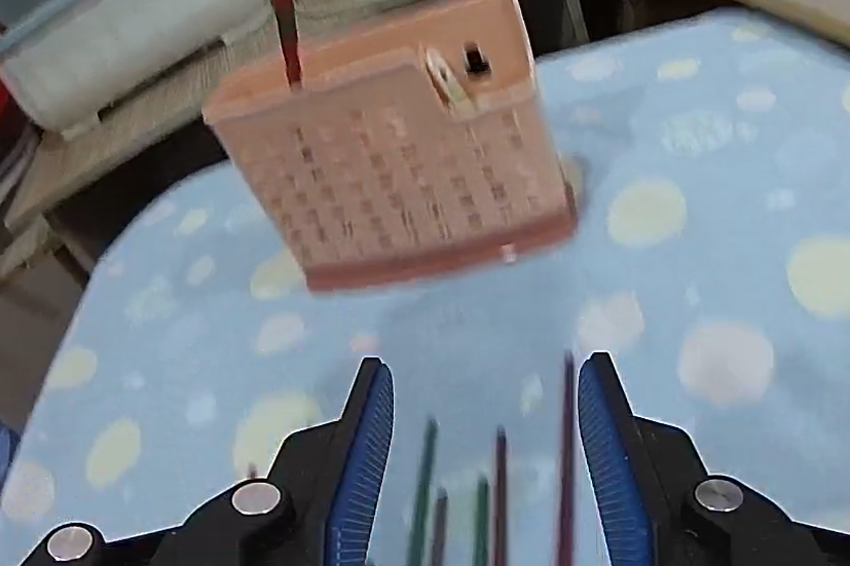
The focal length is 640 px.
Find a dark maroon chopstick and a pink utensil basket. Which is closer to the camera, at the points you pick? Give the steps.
Dark maroon chopstick: at (438, 537), depth ≈ 26.3 cm
Pink utensil basket: at (409, 157), depth ≈ 35.1 cm
Compare the depths: 26.3 < 35.1
Closer to the camera: dark maroon chopstick
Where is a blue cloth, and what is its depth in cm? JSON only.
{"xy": [809, 273], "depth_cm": 30.8}
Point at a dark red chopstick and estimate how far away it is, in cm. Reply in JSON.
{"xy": [501, 450], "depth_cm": 29.1}
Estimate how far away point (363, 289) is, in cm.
41.1
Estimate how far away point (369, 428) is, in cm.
9.9
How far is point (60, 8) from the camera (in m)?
0.61
